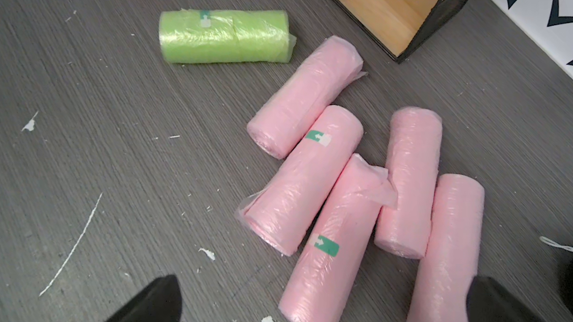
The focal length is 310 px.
I'm trying to figure out the layout here. Is the labelled pink roll @ x=323, y=277 on the left or the right of the lime-green roll @ x=201, y=35 in the photo?
a) right b) left
-> a
Starting at the labelled pink roll @ x=323, y=277 in the picture, would you move down or up to reach the lime-green roll @ x=201, y=35?
a) down b) up
-> b
